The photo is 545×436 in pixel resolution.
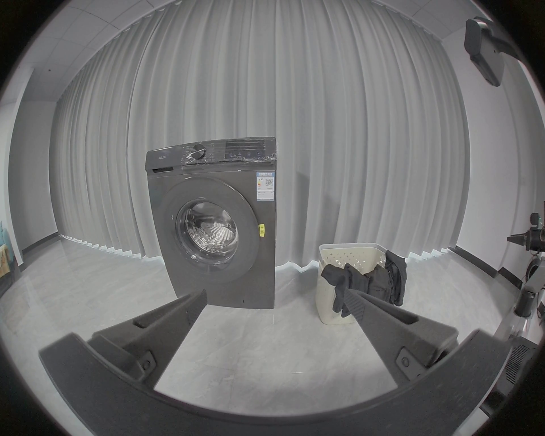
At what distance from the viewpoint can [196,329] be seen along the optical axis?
0.577m

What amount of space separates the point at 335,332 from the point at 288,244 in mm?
683

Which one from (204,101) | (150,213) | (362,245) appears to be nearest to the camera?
(362,245)

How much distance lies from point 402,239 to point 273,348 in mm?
1356

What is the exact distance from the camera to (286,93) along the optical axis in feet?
2.560

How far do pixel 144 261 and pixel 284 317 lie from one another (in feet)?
4.363

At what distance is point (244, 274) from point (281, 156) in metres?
0.721

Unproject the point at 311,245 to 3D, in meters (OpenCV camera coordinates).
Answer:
(0.300, 0.215, 1.111)

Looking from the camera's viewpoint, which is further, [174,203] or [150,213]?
[150,213]

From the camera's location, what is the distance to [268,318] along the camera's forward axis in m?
0.684

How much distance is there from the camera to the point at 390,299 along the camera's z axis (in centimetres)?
48.8

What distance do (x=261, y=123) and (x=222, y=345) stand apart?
1.267 metres

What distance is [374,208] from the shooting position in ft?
3.300

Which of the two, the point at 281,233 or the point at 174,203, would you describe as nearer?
the point at 174,203

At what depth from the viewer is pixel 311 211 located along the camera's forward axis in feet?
3.274

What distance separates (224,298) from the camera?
2.332 ft

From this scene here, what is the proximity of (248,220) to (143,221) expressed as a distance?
1.144 meters

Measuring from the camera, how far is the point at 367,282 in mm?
497

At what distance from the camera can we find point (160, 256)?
116.7 cm

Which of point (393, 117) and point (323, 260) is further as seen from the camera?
point (393, 117)

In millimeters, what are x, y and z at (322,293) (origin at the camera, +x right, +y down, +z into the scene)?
(244, 370, 660)

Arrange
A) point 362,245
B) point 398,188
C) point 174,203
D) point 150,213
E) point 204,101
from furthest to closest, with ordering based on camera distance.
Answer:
point 150,213 → point 398,188 → point 204,101 → point 362,245 → point 174,203

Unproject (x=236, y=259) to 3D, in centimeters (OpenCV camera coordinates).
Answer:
(-15.0, 17.6, 60.4)
